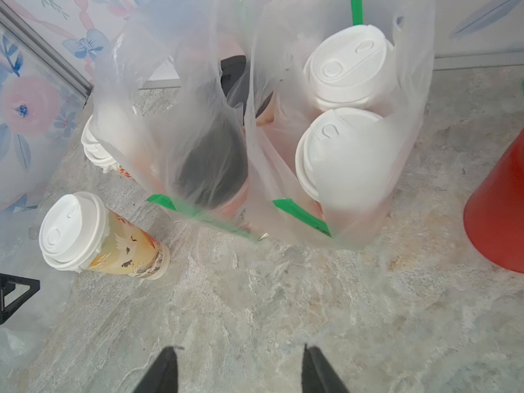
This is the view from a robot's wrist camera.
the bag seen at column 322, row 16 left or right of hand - Right
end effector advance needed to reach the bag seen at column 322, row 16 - 0.248 m
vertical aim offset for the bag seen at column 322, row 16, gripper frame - Up: 0.109 m
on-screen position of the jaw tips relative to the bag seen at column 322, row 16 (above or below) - Below
